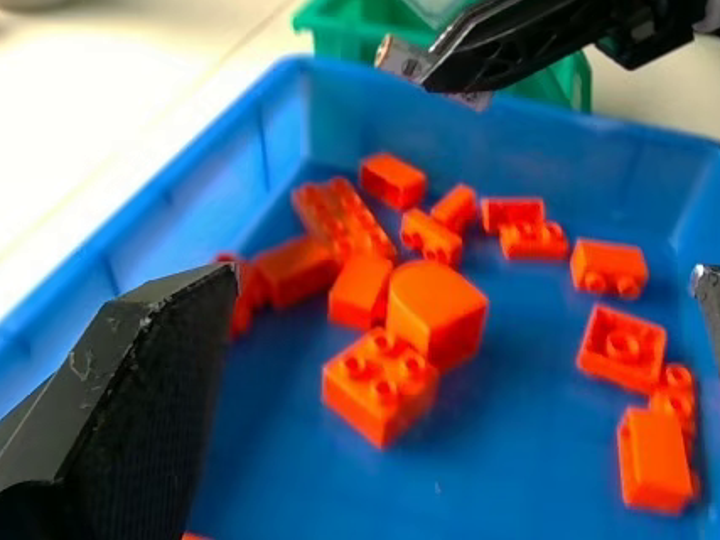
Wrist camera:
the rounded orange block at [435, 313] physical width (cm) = 4.3
